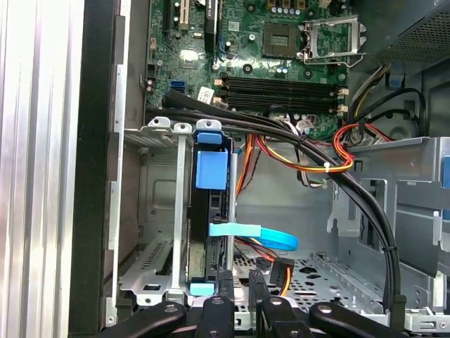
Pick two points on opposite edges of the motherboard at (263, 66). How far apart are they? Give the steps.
True size ≈ 24.5 cm
Endpoints: (147, 61), (347, 70)
Size in pixels = √((347 - 147)² + (70 - 61)²) = 200 px
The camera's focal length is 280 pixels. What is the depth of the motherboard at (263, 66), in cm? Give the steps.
Depth = focal length · true size / size in pixels = 280 · 24.5 / 200 = 34.3 cm
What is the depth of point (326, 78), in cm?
34.4
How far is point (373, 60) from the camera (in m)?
0.323
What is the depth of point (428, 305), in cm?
20.4
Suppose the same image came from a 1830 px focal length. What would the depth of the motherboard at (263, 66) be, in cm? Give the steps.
Depth = focal length · true size / size in pixels = 1830 · 24.5 / 200 = 224.2 cm
